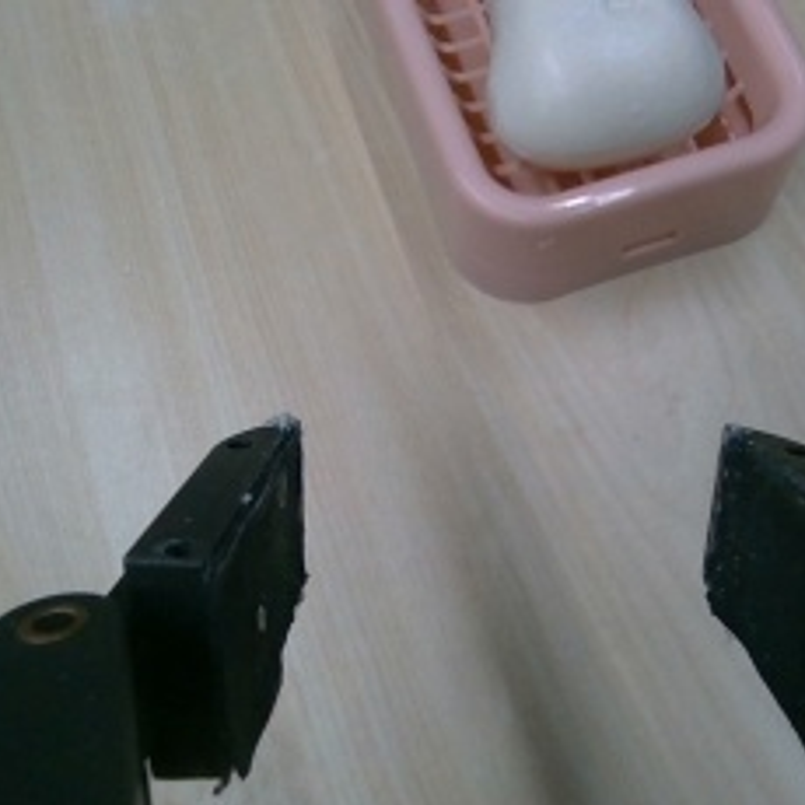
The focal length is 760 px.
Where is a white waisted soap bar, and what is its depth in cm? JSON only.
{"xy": [607, 85], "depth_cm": 15.5}
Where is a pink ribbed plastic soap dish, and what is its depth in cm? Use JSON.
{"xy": [551, 232], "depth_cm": 16.3}
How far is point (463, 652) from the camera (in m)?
0.169
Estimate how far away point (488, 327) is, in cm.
18.9
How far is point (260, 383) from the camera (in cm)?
18.8
